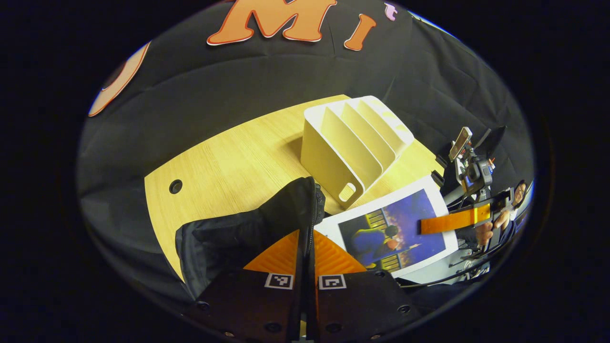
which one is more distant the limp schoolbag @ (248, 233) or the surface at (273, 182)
The surface at (273, 182).
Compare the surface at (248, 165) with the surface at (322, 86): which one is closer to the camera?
The surface at (248, 165).
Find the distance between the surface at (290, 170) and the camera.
18.5in.
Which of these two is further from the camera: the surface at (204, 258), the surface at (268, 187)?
The surface at (268, 187).
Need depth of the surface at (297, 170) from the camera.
18.5in.
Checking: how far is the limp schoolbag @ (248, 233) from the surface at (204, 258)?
5.4in.
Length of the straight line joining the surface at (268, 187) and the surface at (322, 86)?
23.9in.
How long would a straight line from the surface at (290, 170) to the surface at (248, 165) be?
5.5in.
